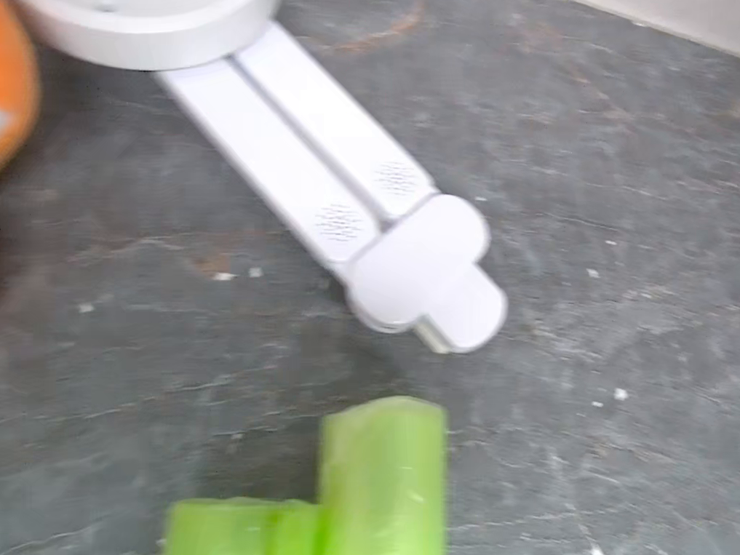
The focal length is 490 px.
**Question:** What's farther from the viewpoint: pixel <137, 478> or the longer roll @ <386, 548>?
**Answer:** Pixel <137, 478> is farther.

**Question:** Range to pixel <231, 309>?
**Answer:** It's roughly 0.247 m from the lens.

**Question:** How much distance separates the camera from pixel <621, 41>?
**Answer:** That's 0.372 m.

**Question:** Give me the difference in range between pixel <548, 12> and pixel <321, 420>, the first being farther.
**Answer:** The gap is 0.145 m.

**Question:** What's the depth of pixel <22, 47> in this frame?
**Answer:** Looks like 0.227 m.

